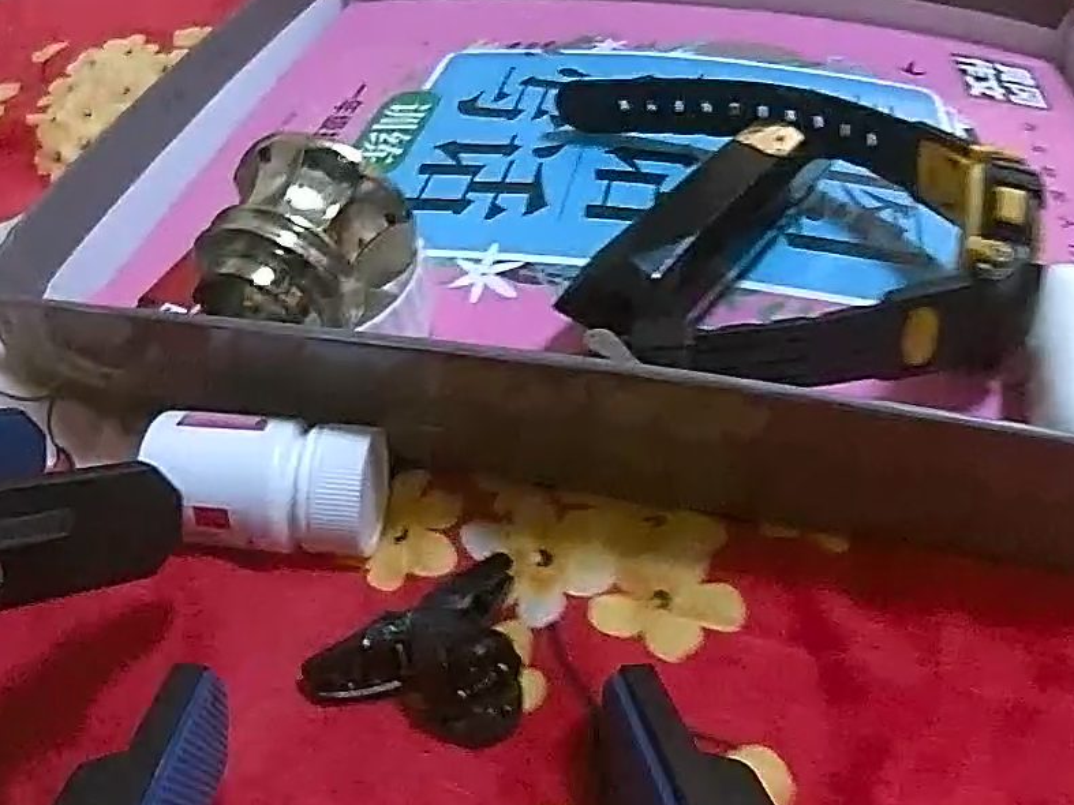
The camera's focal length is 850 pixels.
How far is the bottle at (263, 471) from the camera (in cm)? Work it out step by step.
Actual size: about 2.6 cm
Edges: (256, 549), (268, 416)
Size in the image = sqrt((268 - 256)^2 + (549 - 416)^2) = 134 px
Depth = focal length * actual size / size in the image = 850 * 2.6 / 134 = 16.5 cm
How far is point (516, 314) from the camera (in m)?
0.185
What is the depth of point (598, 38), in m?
0.264
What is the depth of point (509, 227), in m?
0.204
